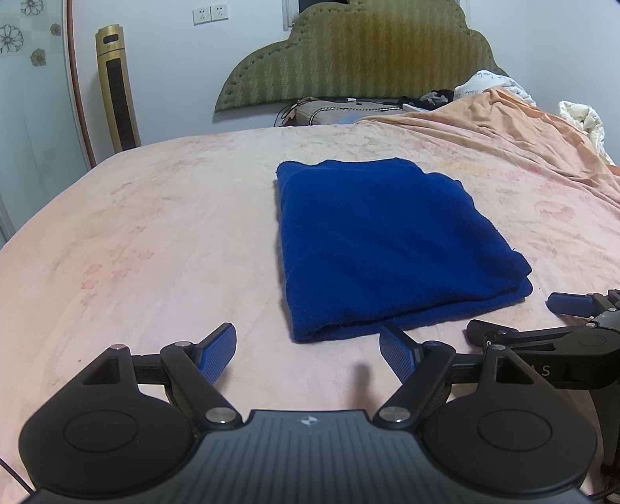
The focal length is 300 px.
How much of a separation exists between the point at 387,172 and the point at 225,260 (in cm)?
21.3

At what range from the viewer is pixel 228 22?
1.097m

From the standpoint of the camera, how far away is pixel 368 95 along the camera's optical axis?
146.4 cm

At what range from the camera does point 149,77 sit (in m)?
1.127

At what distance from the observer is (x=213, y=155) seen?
0.555 m

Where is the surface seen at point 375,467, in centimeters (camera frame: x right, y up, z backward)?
(1.3, -4.1, -4.5)

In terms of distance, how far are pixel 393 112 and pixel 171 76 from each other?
1.077 metres

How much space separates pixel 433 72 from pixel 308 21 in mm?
814

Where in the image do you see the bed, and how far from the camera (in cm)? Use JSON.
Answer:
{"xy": [154, 231], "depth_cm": 32.7}

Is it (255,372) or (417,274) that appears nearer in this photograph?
(255,372)

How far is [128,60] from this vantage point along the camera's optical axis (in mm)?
1037

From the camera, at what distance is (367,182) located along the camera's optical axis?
32.1 centimetres

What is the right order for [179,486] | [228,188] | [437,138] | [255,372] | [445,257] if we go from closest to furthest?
[179,486], [255,372], [445,257], [228,188], [437,138]

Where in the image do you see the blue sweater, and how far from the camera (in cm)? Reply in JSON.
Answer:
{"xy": [387, 247], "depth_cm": 23.7}

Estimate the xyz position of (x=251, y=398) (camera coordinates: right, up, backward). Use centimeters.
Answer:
(-3.5, -8.8, -16.1)

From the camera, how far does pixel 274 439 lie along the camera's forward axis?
0.174 ft

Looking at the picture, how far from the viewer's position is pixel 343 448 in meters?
0.051

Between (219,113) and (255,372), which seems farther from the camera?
(219,113)

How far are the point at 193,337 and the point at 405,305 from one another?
0.505 feet
